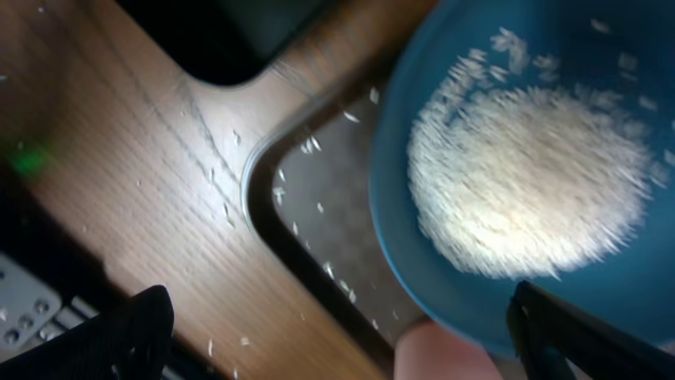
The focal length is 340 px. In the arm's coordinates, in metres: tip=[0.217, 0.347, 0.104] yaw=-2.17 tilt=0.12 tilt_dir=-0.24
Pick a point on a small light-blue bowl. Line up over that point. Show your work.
Small light-blue bowl: at (622, 288)
Where the gripper would land: (343, 187)
Offset right in the picture ≈ 0.160 m
Offset up in the picture ≈ -0.051 m
Picture right, in the arm's axes = (cos(yaw), sin(yaw)) = (cos(-2.17), sin(-2.17)) = (-0.564, -0.826)
Picture up, in the arm's axes = (-sin(yaw), cos(yaw)) = (0.826, -0.564)
Move = offset right * picture right + offset up * picture up = 0.160 * (-0.564, -0.826) + (-0.051) * (0.826, -0.564) = (-0.132, -0.103) m
New position = tip + move = (0.217, 0.347) + (-0.132, -0.103) = (0.085, 0.244) m
Length of the move = sqrt((-0.132)^2 + (-0.103)^2) = 0.167 m
Lined up already (within 0.02 m)? 0.167 >= 0.02, so no
